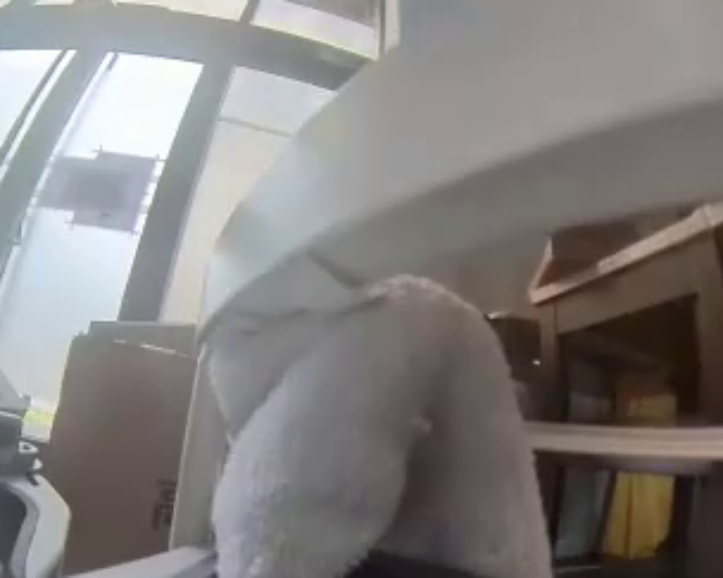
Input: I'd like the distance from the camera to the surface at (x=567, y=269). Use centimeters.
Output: Around 74.0 cm.
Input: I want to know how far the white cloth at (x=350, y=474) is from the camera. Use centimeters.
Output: Around 6.7 cm.
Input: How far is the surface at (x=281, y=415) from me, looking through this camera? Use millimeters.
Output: Around 71 mm.
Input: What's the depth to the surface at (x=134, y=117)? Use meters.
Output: Around 1.696 m.
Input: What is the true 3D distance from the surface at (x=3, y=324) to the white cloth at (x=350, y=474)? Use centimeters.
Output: Around 184.4 cm.
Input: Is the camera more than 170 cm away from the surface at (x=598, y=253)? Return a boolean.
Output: False
